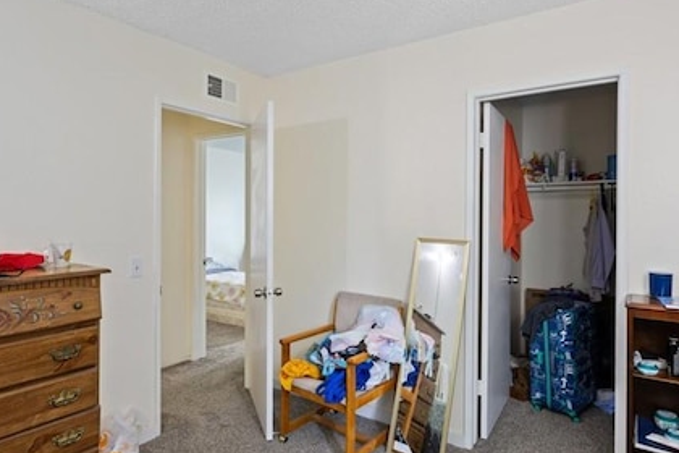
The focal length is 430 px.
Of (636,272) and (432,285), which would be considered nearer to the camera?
(636,272)

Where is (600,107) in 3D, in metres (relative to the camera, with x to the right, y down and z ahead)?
(2.25, -1.02, 3.57)

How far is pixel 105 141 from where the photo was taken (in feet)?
8.33

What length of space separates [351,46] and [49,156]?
6.12ft

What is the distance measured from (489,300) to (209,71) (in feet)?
8.02

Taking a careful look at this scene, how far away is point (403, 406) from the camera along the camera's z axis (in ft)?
8.50

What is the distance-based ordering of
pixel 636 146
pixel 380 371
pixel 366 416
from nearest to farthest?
pixel 636 146, pixel 380 371, pixel 366 416

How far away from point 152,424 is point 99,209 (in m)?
1.37

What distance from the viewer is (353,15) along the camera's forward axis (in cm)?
238

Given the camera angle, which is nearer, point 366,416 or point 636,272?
point 636,272

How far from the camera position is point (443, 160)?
263cm

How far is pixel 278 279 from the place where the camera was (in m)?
3.47

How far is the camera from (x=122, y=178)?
2.61 metres

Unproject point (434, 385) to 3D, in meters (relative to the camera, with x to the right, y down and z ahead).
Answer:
(0.56, 0.92, 2.49)

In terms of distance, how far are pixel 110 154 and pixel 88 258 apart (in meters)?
0.60

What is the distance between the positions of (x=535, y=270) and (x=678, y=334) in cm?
191

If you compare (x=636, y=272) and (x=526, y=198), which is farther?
(x=526, y=198)

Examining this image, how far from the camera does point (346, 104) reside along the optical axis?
3.05 m

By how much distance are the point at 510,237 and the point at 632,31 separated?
1.43m

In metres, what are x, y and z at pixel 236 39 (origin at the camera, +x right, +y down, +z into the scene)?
(-0.64, -1.19, 2.75)

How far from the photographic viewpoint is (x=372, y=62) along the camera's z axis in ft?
9.58

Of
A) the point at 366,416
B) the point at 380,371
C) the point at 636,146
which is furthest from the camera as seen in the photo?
the point at 366,416

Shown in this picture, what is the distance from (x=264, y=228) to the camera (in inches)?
109
